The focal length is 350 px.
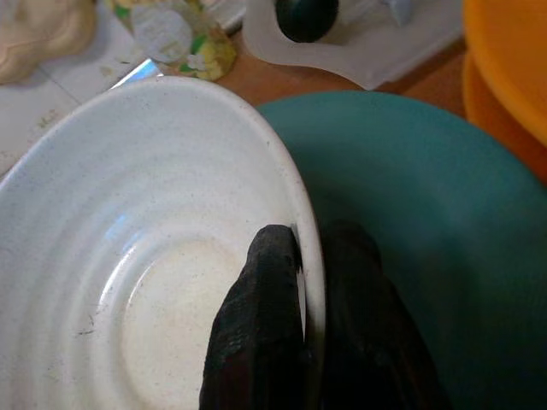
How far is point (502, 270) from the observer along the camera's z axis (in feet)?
0.327

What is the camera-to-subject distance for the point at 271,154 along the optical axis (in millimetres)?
82

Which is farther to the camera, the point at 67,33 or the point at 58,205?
the point at 67,33

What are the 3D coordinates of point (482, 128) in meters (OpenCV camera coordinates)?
(0.082, -0.029, 0.134)

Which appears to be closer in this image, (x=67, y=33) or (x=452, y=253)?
(x=452, y=253)

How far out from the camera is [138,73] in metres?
0.461

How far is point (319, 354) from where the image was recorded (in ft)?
0.212

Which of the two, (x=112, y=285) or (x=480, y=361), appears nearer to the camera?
(x=480, y=361)

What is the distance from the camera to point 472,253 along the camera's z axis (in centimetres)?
10.7

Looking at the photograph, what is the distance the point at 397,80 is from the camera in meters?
0.202

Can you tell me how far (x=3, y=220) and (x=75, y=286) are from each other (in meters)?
0.041

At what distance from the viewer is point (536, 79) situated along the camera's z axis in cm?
10.8

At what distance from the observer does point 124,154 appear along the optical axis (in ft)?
0.493

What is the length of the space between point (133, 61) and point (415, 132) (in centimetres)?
44.4

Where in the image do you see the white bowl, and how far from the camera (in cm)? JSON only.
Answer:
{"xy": [145, 257], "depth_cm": 15.9}

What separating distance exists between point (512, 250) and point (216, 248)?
10.2 cm

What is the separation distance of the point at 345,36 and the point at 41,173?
21.0 cm

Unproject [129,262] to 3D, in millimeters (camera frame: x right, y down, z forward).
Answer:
(-67, 28, 160)
